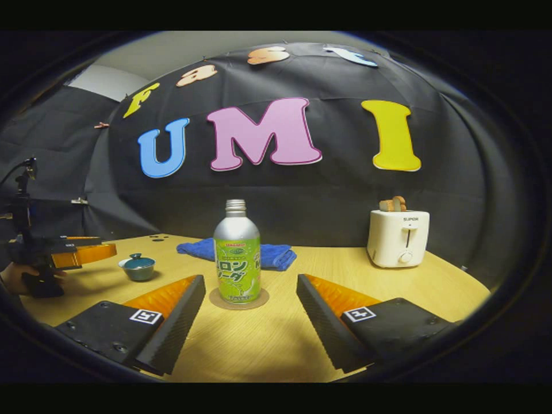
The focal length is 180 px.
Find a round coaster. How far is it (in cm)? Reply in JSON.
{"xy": [215, 299], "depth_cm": 28.4}
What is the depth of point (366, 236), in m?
0.519
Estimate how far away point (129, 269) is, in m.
0.297
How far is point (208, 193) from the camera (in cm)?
67.6
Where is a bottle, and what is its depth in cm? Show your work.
Location: (236, 232)
Endpoints: (215, 253), (259, 250)
Size in the image = sqrt((259 - 215)^2 + (253 - 250)^2) = 44 px
Real size: about 6.6 cm
Distance from the camera = focal length * real size / size in the image = 180 * 6.6 / 44 = 27.0 cm
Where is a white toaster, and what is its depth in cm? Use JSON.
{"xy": [399, 227], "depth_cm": 31.0}
